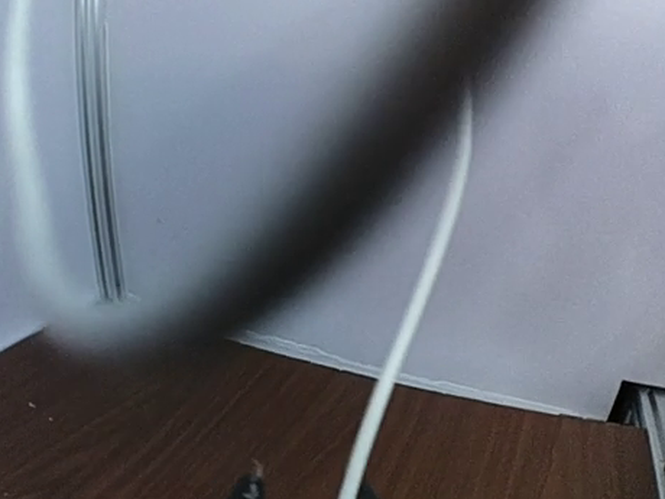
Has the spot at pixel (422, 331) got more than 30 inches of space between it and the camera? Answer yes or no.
no
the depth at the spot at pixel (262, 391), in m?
0.47 metres
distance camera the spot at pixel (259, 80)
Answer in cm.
52 centimetres
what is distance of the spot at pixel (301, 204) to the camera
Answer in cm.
54 centimetres
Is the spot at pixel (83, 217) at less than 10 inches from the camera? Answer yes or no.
no
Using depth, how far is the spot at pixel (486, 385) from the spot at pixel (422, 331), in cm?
10 centimetres
